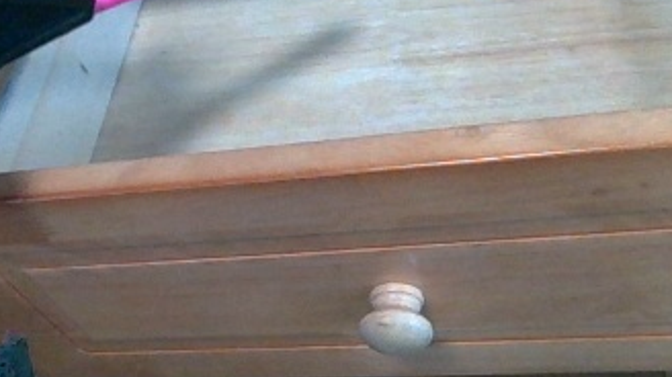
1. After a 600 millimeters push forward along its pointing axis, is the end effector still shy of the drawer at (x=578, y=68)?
nope
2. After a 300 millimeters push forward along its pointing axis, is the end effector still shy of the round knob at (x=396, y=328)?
nope
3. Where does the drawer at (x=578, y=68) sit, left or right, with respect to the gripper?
right
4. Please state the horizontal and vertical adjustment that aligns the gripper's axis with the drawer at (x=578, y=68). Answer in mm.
122 millimeters to the right, 71 millimeters down
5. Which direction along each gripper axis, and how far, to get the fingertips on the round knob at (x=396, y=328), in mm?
28 millimeters to the right, 107 millimeters down, 131 millimeters forward
